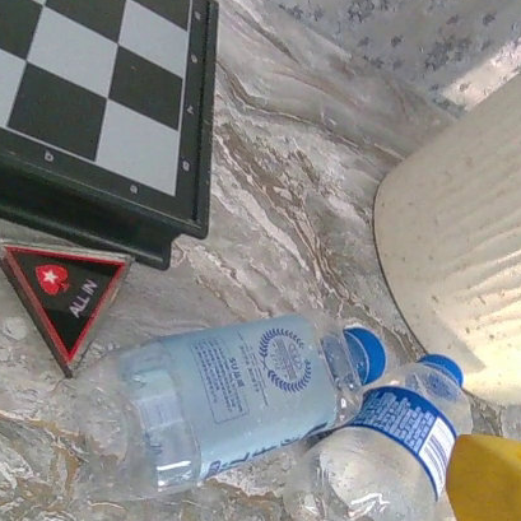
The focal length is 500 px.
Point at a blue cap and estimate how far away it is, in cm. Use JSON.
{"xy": [366, 348], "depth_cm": 26.4}
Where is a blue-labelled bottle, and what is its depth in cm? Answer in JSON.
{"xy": [176, 410], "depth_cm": 17.8}
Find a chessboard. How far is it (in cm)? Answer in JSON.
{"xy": [60, 87], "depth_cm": 22.8}
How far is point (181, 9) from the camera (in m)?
0.299
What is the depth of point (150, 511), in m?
0.217
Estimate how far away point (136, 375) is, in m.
0.178
